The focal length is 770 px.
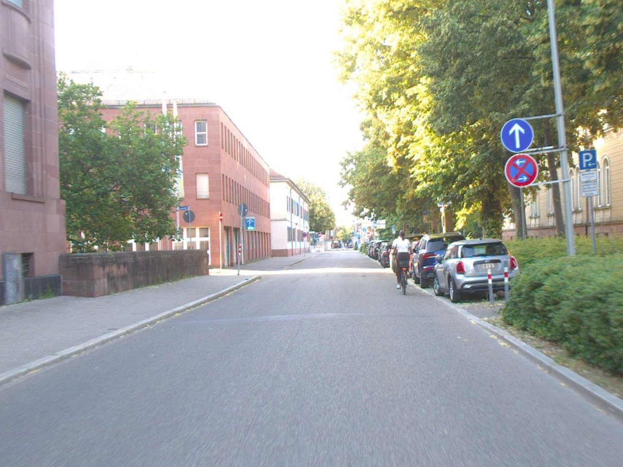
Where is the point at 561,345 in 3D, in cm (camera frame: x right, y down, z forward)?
(336, 143, 1017)

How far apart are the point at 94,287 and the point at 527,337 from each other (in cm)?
1295

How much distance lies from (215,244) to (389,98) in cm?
1685

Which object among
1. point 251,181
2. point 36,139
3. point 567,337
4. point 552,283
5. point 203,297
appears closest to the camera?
point 567,337

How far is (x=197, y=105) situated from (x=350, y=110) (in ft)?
35.4

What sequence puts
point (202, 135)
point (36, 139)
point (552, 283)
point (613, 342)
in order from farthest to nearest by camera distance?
point (202, 135) → point (36, 139) → point (552, 283) → point (613, 342)

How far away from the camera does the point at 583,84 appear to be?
55.0 feet

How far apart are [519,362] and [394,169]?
37.3 m

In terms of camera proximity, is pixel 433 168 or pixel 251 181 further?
pixel 251 181

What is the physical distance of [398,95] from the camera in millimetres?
33656

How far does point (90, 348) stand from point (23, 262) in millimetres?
7866

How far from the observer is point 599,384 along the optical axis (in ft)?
25.2

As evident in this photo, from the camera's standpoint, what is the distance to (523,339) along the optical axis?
1118 cm

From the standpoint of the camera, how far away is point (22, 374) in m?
9.66

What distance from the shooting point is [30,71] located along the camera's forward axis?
777 inches

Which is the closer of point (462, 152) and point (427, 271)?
point (427, 271)

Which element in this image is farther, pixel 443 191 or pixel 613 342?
pixel 443 191

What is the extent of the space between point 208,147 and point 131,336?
33.2 meters

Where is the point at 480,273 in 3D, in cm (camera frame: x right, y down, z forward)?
(401, 90, 1807)

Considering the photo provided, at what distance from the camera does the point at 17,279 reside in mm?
17996

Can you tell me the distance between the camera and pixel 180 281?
2988 cm

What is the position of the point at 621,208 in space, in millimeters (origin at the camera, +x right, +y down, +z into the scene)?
(20749, -1624, 50447)

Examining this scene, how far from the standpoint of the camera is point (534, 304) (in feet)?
39.3
